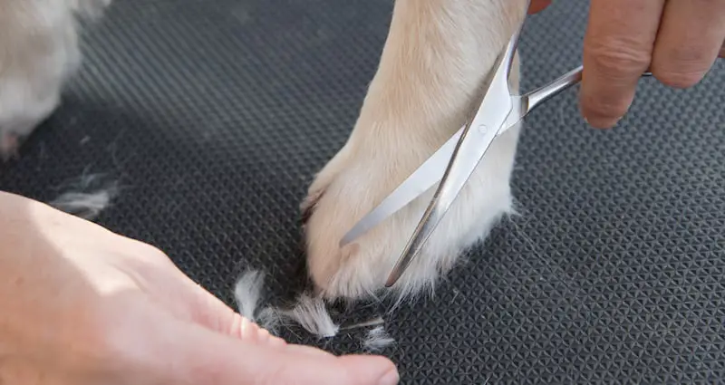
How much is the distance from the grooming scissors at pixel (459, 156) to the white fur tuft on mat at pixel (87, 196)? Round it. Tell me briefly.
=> Somewhere around 13 centimeters.
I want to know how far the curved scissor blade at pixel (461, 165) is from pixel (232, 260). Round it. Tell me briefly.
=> ~8 centimeters
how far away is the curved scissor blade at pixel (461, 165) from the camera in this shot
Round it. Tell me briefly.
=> Somewhere near 33 centimeters.
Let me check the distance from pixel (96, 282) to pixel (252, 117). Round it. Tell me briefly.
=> 15 centimeters
